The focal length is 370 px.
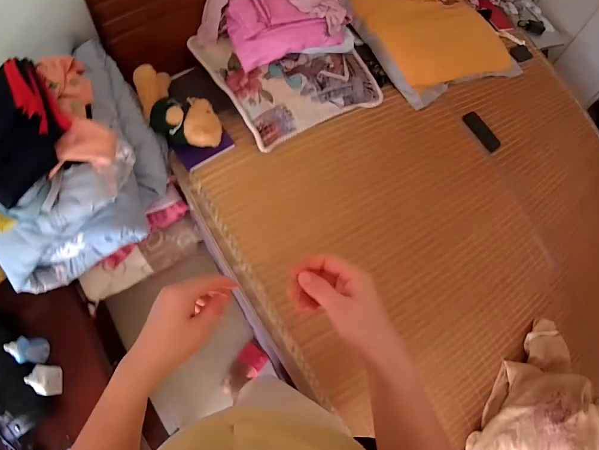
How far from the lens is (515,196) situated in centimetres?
109.3

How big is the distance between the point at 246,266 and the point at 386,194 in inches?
16.78

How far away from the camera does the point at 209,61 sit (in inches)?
36.99

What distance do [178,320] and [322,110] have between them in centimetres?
78.9

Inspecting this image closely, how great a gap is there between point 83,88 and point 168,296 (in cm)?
62.8

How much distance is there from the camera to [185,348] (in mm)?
348

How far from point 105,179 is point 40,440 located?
744 mm

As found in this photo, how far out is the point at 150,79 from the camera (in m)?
0.849

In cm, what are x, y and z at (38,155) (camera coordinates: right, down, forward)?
(-47.3, -14.0, 54.7)

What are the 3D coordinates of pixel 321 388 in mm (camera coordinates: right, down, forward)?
(59, 375, 794)

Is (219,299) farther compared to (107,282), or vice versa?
(107,282)

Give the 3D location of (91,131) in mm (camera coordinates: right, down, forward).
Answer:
(-390, -188, 609)

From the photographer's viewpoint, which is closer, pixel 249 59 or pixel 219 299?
pixel 219 299

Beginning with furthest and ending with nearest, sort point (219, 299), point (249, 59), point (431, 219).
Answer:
point (431, 219)
point (249, 59)
point (219, 299)

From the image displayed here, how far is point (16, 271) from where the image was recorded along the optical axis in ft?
2.198

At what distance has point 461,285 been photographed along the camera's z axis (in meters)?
0.945

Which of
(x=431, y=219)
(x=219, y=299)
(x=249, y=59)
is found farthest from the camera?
(x=431, y=219)

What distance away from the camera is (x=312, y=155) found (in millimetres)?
979

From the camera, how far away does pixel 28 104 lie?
20.77 inches

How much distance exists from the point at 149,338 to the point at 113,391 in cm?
6.9

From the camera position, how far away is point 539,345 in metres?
0.857

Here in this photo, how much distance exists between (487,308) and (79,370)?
1162 millimetres
